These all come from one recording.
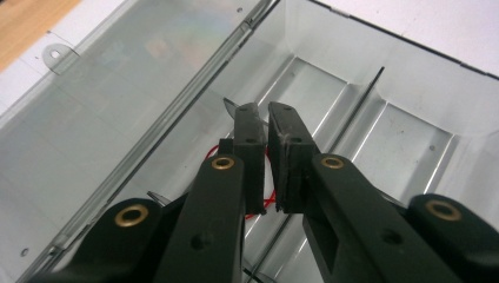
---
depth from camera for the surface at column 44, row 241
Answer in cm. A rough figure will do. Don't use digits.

fourteen centimetres

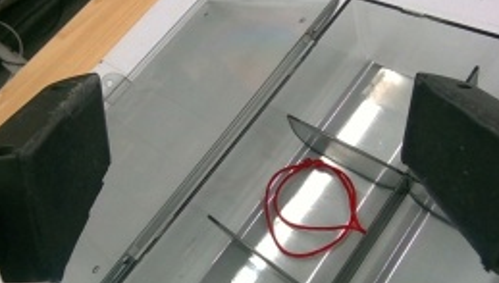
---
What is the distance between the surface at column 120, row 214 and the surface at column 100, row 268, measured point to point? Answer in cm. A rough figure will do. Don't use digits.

three centimetres

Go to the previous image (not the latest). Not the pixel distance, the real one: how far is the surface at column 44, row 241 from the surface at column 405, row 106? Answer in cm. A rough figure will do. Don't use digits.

twenty-two centimetres

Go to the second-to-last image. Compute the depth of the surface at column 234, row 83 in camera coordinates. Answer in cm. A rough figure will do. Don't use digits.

sixteen centimetres

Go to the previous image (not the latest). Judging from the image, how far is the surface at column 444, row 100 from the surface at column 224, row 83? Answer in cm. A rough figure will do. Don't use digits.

twelve centimetres

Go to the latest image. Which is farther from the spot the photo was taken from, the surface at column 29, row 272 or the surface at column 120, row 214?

the surface at column 120, row 214

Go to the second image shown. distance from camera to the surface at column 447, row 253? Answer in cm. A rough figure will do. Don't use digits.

seventeen centimetres

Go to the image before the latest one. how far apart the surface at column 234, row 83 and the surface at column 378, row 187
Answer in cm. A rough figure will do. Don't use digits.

ten centimetres

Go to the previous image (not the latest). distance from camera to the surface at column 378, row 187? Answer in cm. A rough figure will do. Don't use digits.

fourteen centimetres

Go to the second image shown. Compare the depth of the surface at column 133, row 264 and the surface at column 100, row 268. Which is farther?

the surface at column 100, row 268

